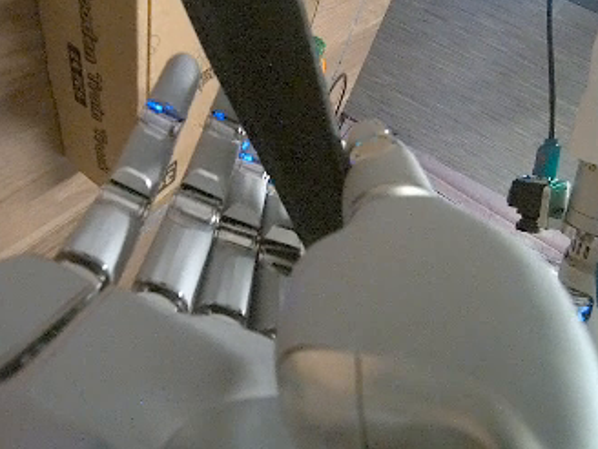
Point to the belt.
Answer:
(232, 31)

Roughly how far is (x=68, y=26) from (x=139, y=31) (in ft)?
0.144

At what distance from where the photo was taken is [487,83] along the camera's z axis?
121.4 centimetres

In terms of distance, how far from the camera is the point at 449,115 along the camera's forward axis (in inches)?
50.58

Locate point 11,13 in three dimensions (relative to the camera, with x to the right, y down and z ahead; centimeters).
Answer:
(-12.9, -8.8, 16.5)

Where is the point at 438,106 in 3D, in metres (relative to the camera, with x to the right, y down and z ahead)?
(0.402, -0.324, 1.284)

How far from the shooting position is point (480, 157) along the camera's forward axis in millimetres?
1296

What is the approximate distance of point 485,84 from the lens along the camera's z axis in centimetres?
121.6

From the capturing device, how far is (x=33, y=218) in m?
0.237

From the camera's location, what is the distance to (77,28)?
0.170 m

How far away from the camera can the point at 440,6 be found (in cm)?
117.9

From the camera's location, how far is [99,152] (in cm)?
21.4
